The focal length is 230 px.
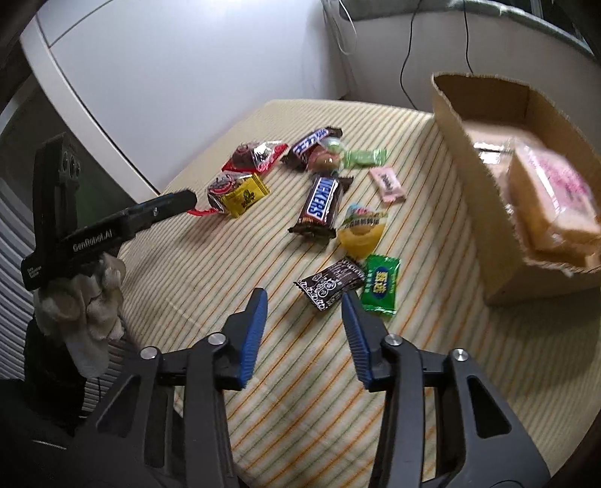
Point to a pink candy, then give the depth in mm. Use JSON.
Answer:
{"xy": [387, 184], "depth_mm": 198}

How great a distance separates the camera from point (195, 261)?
0.225 meters

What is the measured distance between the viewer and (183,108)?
1.093ft

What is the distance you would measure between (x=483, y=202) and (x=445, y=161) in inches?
3.92

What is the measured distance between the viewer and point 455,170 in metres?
0.187

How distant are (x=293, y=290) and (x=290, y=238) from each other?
0.050 m

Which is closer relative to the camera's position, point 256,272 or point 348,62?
point 256,272

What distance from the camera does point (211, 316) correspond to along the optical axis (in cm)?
18.2

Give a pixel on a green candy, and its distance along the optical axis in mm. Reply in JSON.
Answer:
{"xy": [381, 283], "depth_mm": 151}

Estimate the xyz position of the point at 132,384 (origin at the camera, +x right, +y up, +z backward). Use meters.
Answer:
(-0.053, -0.046, -0.047)

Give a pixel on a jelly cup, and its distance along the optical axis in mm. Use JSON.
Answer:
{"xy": [362, 229], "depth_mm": 168}

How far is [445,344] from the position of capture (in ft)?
0.381

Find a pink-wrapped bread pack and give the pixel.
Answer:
(555, 198)

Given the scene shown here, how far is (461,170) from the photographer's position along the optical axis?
0.163 m

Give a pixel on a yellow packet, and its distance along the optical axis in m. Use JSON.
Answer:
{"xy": [244, 195], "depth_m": 0.239}

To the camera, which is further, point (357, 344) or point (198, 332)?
point (198, 332)

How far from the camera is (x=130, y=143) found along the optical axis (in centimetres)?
28.8

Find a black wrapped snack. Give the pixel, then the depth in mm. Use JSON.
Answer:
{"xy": [331, 283], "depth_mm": 160}

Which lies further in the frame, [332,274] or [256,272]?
[256,272]

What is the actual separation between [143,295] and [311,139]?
0.274 meters

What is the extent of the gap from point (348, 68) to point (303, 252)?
2.097 ft

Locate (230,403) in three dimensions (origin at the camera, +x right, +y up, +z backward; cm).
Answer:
(-5.3, -12.4, -13.4)

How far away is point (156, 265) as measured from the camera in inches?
9.63
